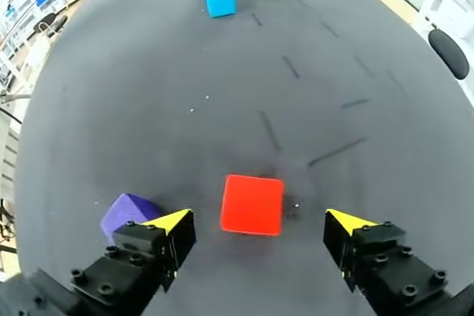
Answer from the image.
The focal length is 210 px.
A list of the two items meant to run from right to left was accidentally written left to right. Which item heads that mistaken list, the purple cube located at column 126, row 212 or the loose red cube located at column 252, row 203?
A: the loose red cube B: the purple cube
Answer:
B: the purple cube
Swiping on a touchscreen showing this image from the purple cube located at column 126, row 212 straight over to the loose red cube located at column 252, row 203, would the swipe go right or left?
A: right B: left
Answer:
A: right
